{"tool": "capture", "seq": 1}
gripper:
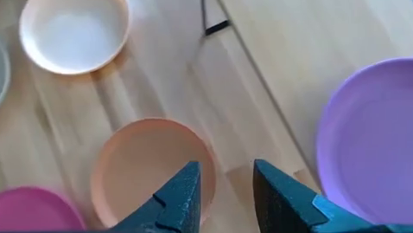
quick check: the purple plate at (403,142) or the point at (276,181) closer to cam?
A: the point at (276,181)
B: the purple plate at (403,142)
A: the point at (276,181)

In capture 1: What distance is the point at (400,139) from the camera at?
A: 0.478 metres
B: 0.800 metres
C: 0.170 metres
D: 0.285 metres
D: 0.285 metres

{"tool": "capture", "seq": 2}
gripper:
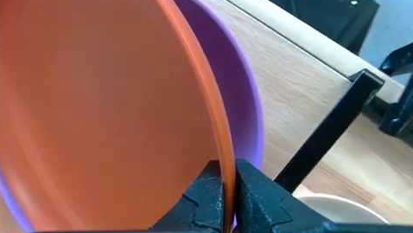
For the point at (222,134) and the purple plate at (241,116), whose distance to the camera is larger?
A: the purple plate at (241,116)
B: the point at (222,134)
A: the purple plate at (241,116)

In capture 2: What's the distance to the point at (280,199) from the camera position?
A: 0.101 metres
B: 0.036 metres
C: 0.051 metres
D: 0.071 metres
D: 0.071 metres

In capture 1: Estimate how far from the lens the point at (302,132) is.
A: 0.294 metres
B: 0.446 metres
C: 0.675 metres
A: 0.294 metres

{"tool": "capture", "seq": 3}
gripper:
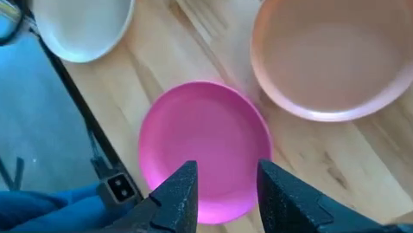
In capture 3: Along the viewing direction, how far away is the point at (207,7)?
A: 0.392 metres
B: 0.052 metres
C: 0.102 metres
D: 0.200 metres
A: 0.392 metres

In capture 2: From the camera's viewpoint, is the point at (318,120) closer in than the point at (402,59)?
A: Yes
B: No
A: Yes

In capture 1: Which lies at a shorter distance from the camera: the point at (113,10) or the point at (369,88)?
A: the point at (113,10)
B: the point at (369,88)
B: the point at (369,88)

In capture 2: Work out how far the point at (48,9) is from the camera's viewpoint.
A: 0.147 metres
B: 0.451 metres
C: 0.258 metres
A: 0.147 metres

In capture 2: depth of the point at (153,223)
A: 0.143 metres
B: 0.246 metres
A: 0.143 metres

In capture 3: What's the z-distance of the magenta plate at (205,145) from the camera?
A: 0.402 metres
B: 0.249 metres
A: 0.402 metres

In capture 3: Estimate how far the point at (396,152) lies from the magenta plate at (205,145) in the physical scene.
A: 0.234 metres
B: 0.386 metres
A: 0.234 metres

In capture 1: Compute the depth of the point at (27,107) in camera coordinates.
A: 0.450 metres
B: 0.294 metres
A: 0.450 metres

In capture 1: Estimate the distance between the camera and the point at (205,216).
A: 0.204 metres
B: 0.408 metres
B: 0.408 metres

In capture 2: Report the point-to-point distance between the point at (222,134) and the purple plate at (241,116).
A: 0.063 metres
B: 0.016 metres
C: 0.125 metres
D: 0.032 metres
A: 0.063 metres

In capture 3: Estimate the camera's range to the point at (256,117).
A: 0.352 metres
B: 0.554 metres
A: 0.352 metres

